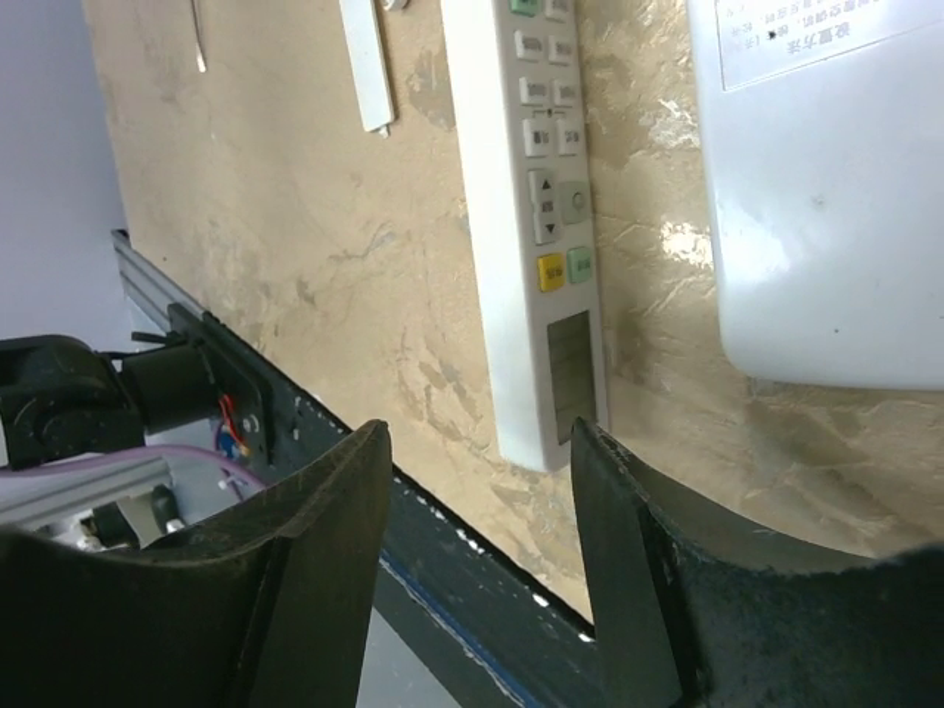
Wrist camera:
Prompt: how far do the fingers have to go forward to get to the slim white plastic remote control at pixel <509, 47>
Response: 0.073 meters

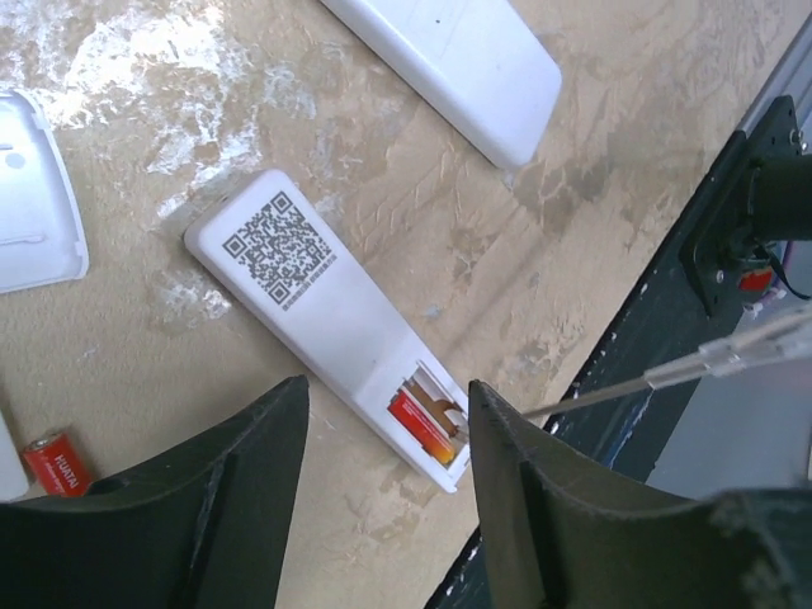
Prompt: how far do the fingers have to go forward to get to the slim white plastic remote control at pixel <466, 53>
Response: 0.120 meters

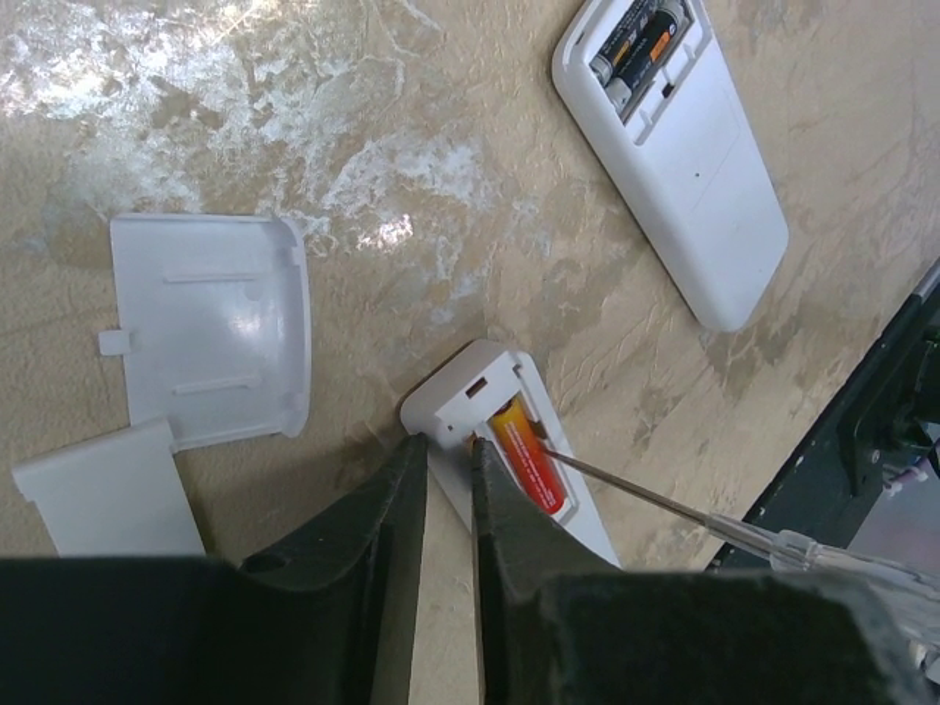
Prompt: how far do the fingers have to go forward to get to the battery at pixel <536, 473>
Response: 0.006 meters

